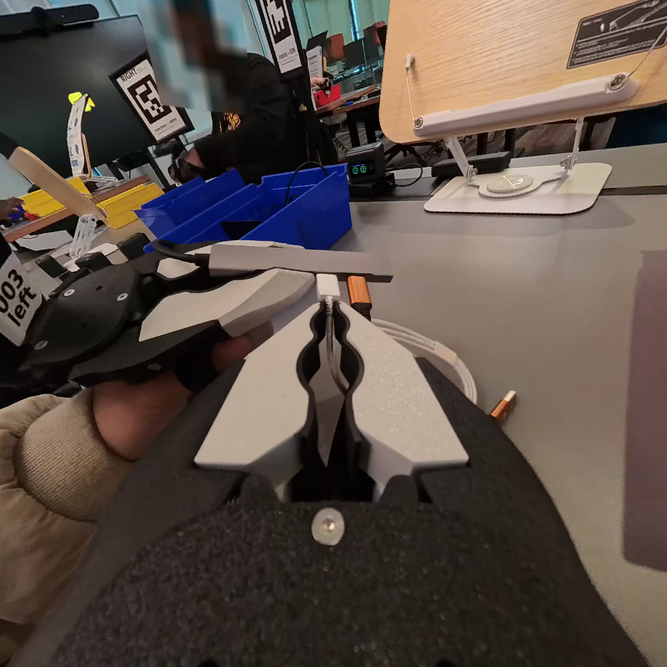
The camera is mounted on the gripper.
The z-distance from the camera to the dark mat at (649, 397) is 18.4 cm.
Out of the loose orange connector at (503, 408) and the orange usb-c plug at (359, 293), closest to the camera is the orange usb-c plug.
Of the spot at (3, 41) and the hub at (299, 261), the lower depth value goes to the hub at (299, 261).
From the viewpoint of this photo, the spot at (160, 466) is 6.3 cm away.
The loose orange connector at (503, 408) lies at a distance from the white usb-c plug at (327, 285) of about 15.1 cm.
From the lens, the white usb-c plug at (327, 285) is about 15.3 cm away.
